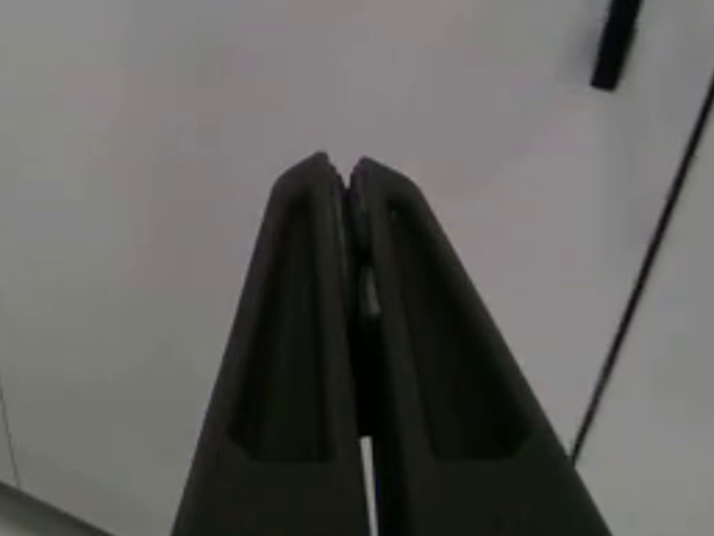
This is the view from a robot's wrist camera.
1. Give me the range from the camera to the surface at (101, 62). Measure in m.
around 0.444 m
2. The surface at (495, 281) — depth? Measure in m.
around 0.426 m
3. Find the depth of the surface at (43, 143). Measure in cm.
around 49.0 cm
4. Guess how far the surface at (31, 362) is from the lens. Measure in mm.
around 615 mm
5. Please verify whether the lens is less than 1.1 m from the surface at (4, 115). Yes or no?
yes
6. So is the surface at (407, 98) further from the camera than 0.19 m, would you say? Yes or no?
yes
